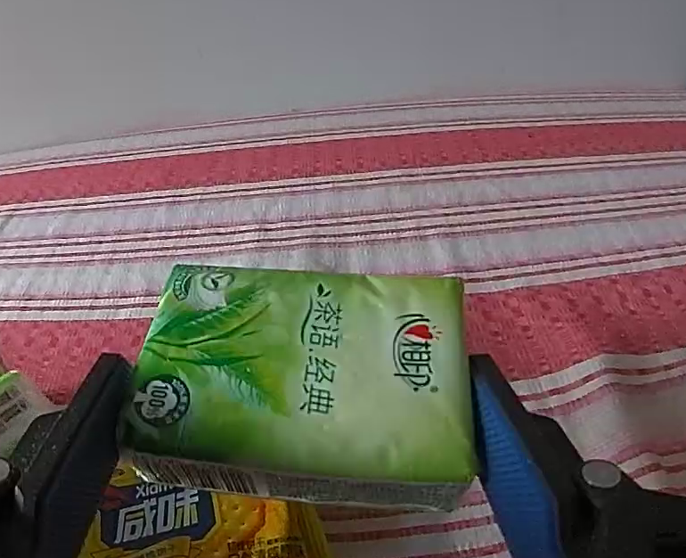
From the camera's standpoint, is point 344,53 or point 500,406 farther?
point 344,53

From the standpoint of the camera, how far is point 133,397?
0.324ft

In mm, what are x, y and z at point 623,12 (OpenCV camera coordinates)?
(234, -207, 368)

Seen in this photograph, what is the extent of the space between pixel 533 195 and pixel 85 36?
0.33 metres

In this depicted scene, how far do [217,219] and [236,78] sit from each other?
0.462 ft

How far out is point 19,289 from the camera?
25.6 cm

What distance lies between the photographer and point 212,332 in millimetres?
108

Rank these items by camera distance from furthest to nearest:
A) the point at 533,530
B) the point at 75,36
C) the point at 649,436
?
the point at 75,36 → the point at 649,436 → the point at 533,530

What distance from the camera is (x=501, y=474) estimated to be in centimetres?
9.1

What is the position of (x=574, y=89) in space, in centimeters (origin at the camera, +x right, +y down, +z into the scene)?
(19.5, -15.1, 41.0)

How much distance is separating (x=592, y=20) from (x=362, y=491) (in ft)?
1.36

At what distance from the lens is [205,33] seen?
354 millimetres

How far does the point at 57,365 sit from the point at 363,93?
292 millimetres

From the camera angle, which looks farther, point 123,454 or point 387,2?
point 387,2

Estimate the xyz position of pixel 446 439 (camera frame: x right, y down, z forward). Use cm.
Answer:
(1.9, 2.9, 9.6)

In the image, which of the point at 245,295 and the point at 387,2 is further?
the point at 387,2

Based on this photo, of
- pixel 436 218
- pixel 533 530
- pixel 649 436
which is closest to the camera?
pixel 533 530

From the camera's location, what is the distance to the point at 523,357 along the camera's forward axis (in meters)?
0.21

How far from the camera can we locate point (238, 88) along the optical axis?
385 millimetres

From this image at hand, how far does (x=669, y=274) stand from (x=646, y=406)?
8.8cm

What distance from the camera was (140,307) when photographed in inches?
9.60

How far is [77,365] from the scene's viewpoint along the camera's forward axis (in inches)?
8.45
